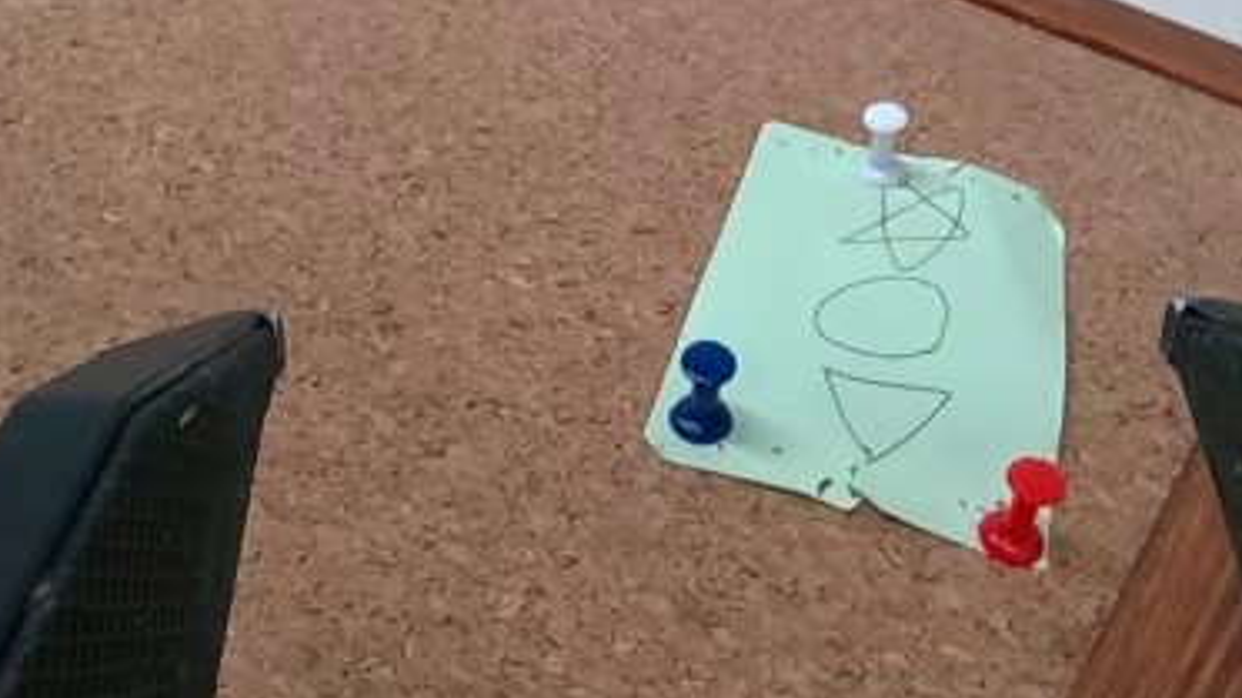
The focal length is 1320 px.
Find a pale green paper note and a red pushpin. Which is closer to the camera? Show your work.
Pale green paper note: at (889, 322), depth ≈ 17.9 cm
Red pushpin: at (1036, 482), depth ≈ 14.7 cm
Depths: 14.7 < 17.9
Answer: red pushpin
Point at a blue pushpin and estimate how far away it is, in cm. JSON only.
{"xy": [702, 422], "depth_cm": 16.4}
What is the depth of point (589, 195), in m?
0.199
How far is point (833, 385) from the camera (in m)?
0.171
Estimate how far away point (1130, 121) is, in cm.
22.6
